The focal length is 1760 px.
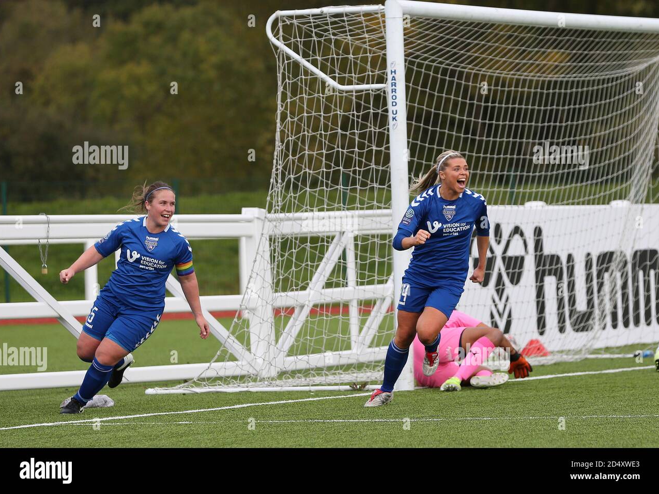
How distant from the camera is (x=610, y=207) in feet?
70.9

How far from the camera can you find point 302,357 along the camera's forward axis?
1697 cm

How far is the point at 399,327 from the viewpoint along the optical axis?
1289 centimetres

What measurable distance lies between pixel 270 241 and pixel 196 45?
171ft

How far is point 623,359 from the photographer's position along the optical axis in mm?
18906

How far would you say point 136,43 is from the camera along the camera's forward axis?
7400 cm

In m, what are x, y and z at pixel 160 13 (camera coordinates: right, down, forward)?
(-7.18, -9.93, 74.88)

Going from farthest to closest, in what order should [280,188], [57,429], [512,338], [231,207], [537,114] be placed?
[231,207] > [537,114] > [512,338] > [280,188] > [57,429]

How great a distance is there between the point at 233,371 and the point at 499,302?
426 centimetres

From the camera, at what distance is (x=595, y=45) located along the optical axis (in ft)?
78.9

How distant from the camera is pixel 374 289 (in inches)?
715

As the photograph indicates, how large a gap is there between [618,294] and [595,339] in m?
0.75

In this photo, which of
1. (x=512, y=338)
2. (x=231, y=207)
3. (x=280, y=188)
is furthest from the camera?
(x=231, y=207)

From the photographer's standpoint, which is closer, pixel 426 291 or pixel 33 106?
pixel 426 291

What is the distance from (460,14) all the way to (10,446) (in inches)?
267

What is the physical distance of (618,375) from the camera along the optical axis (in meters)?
16.0

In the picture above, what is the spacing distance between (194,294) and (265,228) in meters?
3.75

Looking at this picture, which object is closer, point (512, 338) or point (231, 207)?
point (512, 338)

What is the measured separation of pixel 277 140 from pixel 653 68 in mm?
6228

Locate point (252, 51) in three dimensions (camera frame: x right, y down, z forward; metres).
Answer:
(-2.95, -7.48, 67.44)

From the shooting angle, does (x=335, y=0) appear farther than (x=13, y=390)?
Yes

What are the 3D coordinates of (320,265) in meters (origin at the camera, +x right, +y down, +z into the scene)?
(-0.09, 0.19, 17.56)

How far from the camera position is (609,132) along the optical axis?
68.8 ft
